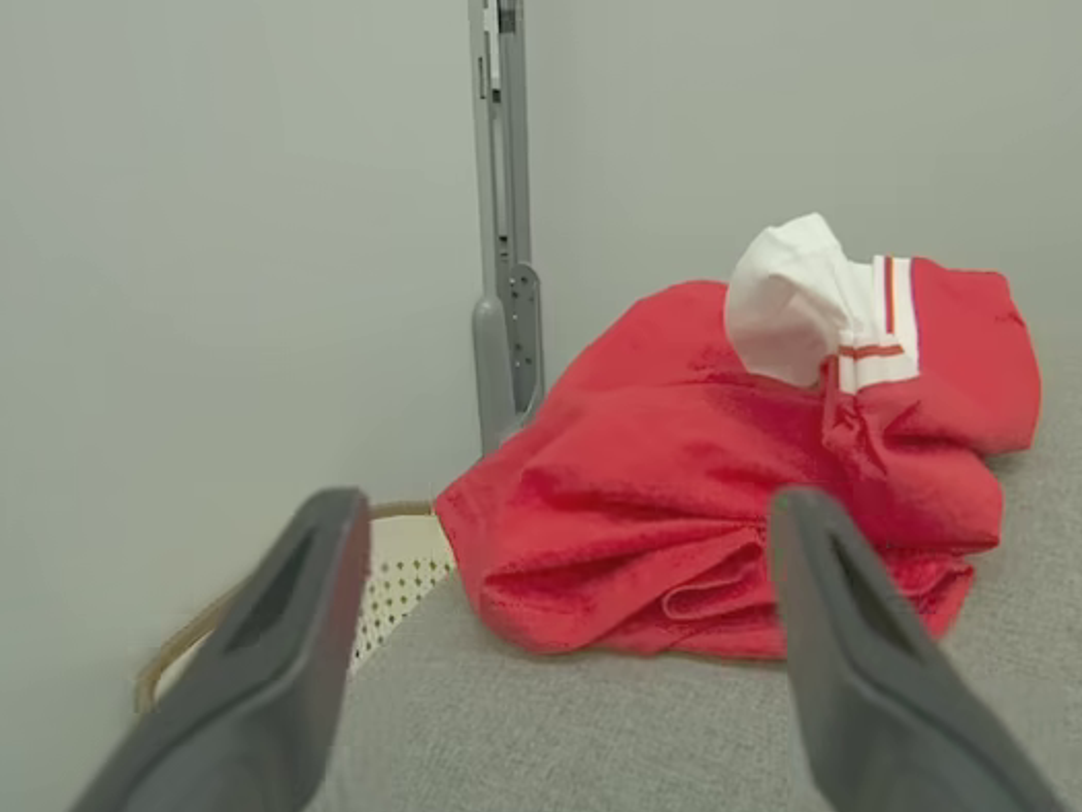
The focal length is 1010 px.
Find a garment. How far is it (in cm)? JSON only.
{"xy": [730, 466], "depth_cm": 34.4}
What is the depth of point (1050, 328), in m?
0.530
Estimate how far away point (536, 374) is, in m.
1.128
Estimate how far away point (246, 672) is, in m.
0.080
